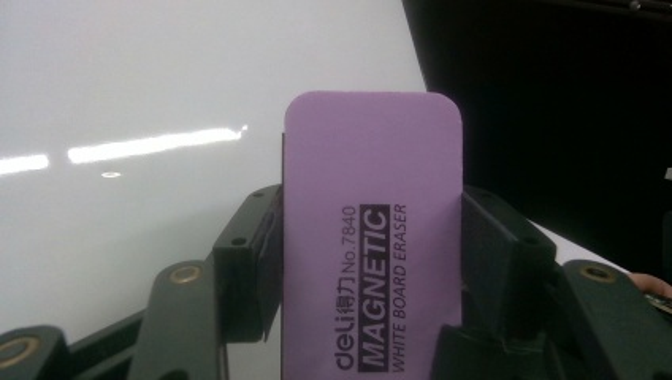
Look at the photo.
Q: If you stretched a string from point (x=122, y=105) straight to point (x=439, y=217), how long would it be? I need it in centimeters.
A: Approximately 14.2 centimeters.
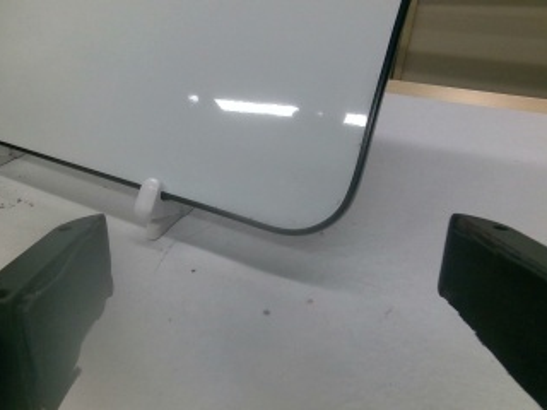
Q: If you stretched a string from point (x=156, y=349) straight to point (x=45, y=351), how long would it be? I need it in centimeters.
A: Approximately 10.6 centimeters.
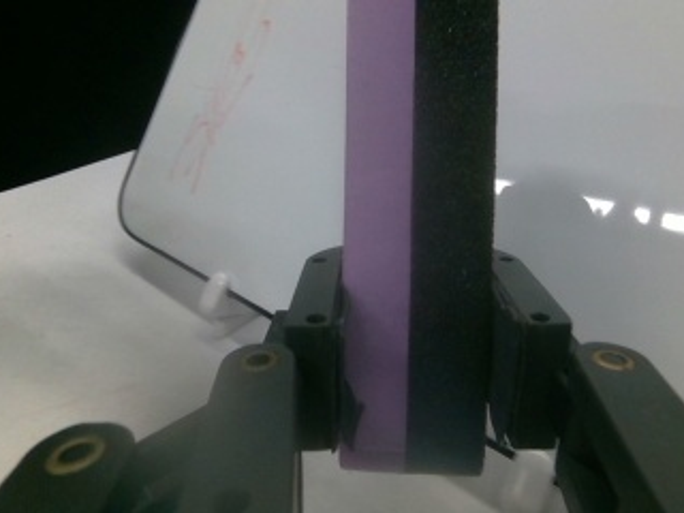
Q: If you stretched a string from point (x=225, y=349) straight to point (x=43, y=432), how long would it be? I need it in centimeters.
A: Approximately 8.4 centimeters.
